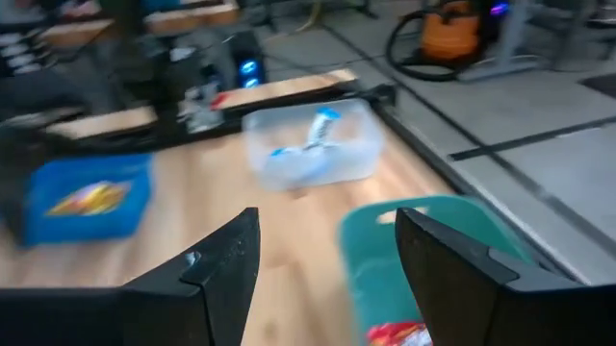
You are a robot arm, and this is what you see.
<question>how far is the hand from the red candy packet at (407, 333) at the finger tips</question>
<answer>0.217 meters</answer>
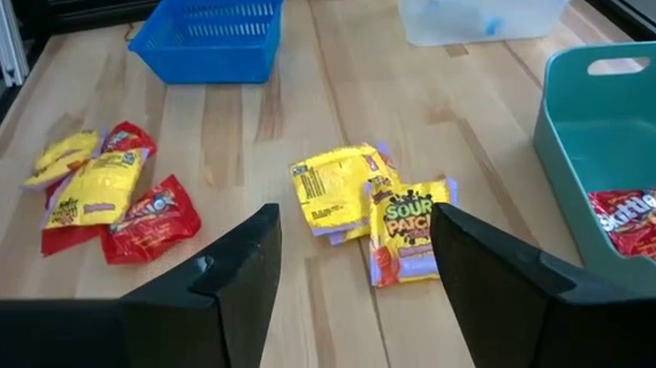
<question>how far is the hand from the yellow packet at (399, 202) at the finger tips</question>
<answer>0.179 meters</answer>
